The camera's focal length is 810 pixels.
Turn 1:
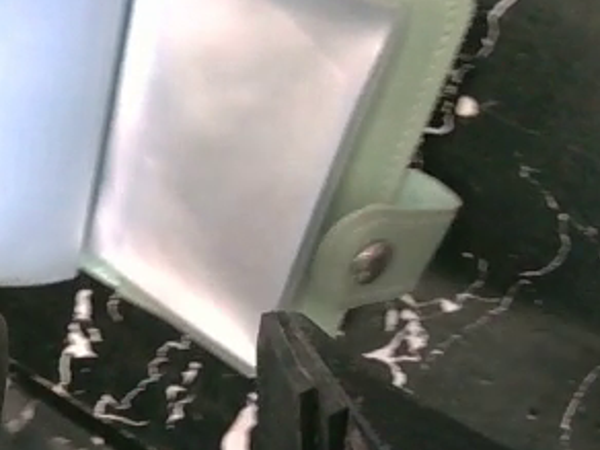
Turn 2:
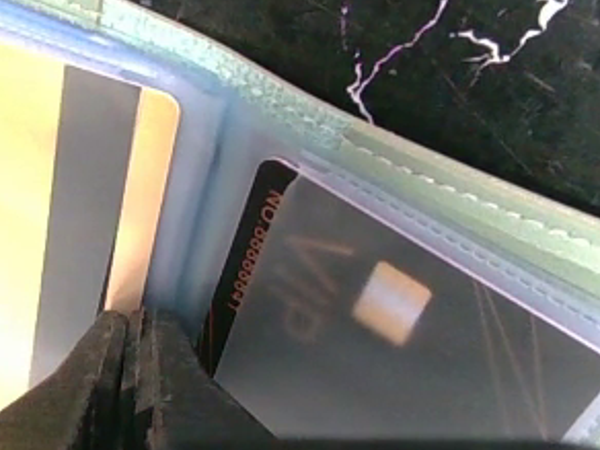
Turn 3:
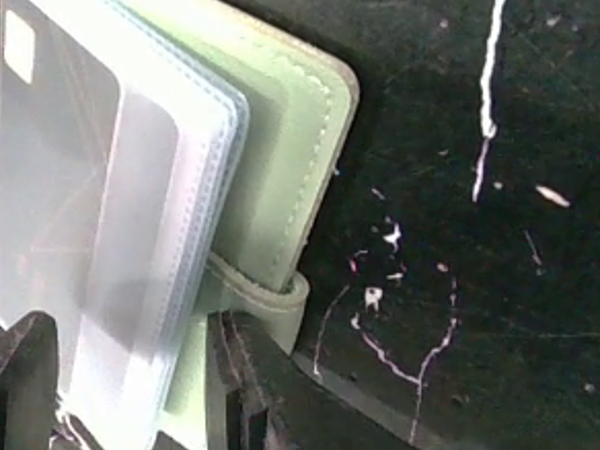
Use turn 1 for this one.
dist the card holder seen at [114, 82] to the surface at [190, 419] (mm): 122
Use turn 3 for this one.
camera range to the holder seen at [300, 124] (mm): 123
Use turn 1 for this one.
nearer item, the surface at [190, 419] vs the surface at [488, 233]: surface at [488, 233]
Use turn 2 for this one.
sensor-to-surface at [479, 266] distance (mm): 121
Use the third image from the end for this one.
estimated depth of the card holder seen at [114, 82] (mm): 186
